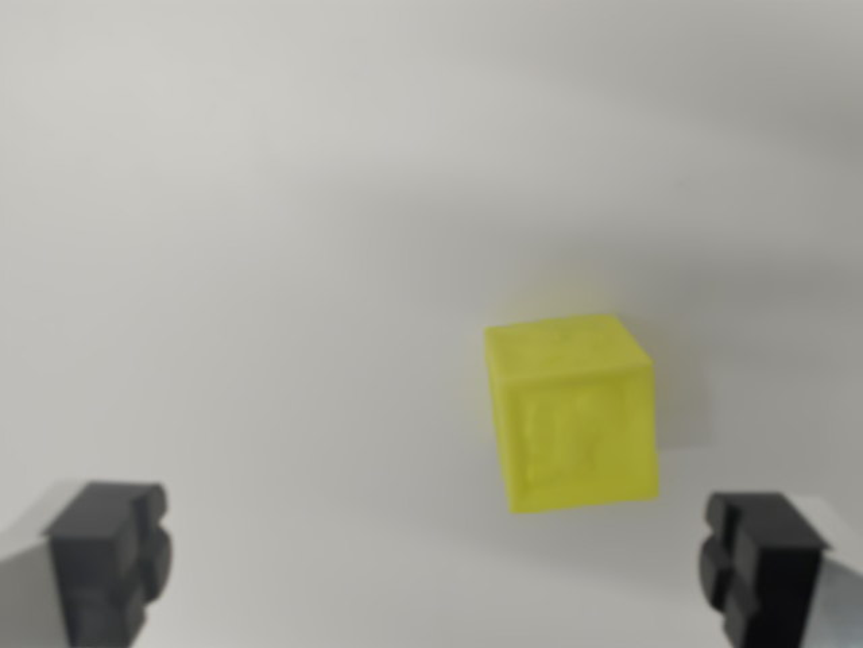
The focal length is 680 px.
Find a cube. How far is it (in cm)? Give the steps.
Position in the image: (571, 378)
Edge pixels: (564, 319), (585, 504)
Size in the image = √((585 − 564)² + (504 − 319)²) = 186 px
Physical size ≈ 7.2 cm
Distance from the camera = focal length × physical size ÷ size in the image = 680 × 7.2 ÷ 186 = 26.3 cm
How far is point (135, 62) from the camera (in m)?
0.254
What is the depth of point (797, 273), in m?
0.274
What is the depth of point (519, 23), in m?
0.248
